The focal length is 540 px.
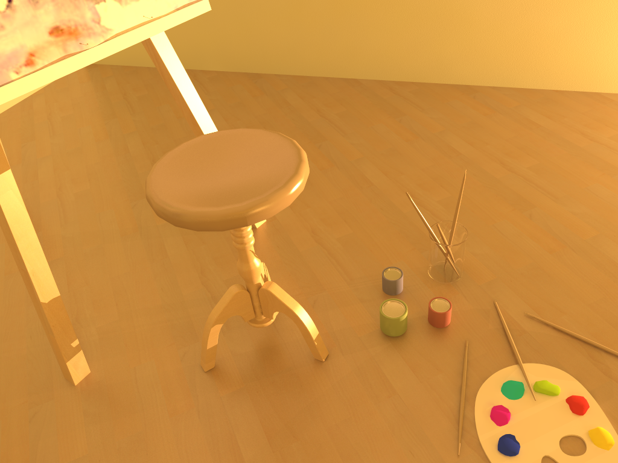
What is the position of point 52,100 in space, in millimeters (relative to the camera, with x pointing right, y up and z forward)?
(-1398, 714, 2913)

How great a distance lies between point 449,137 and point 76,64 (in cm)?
148

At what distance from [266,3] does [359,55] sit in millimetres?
528

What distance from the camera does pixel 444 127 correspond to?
7.39ft

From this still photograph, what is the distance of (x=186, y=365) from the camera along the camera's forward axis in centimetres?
142

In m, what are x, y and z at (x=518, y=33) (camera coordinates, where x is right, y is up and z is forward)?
(0.91, 0.86, 2.32)

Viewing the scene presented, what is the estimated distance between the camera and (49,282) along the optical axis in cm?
131

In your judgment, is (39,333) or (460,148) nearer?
(39,333)

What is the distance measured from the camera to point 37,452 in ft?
4.15

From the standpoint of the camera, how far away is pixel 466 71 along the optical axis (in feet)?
8.21

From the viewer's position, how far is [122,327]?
1.55 meters

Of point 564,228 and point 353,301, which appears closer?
point 353,301

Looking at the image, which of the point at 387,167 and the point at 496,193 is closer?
the point at 496,193

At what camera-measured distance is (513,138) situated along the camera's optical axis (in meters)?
2.13

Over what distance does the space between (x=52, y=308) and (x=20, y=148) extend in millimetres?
1505

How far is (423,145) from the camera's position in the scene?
2.16 meters

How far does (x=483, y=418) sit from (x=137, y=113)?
2179mm

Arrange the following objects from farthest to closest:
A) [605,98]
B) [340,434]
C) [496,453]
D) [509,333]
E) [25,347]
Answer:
[605,98] → [25,347] → [509,333] → [340,434] → [496,453]

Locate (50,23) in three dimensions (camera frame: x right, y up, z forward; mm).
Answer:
(-559, 450, 1158)

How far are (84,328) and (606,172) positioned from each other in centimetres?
181

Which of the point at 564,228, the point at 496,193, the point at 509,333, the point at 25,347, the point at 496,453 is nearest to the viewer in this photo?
the point at 496,453

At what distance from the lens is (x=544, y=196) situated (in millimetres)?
1819

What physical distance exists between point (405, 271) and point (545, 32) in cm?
138
